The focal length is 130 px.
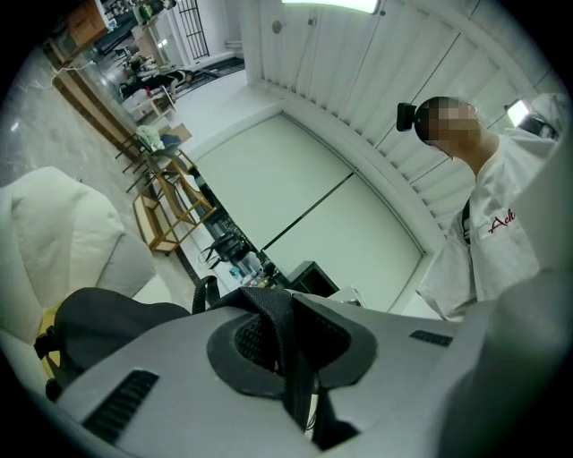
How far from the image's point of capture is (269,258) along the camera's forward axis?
1.524 meters

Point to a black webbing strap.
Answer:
(292, 376)

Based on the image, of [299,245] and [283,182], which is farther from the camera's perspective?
[283,182]

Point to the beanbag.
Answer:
[63,233]

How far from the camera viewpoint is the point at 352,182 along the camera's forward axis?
1.830 metres

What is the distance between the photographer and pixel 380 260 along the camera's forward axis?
159.3 centimetres

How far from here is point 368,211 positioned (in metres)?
1.743

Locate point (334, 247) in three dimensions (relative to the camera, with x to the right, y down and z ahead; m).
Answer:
(0.567, 0.253, 1.599)

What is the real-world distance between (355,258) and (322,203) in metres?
0.821

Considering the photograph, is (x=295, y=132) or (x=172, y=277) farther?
(x=295, y=132)

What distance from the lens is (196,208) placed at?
169.0 cm

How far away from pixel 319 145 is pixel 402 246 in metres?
2.031

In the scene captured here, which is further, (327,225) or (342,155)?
(342,155)

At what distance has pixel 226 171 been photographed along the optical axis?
1.749 meters

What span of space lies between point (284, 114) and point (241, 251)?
254.1 centimetres

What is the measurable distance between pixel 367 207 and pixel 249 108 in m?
2.547

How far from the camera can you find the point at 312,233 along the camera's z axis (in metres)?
1.621

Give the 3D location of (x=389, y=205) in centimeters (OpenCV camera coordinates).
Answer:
(154.8, -32.8, 176.6)

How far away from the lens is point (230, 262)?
148.9 cm
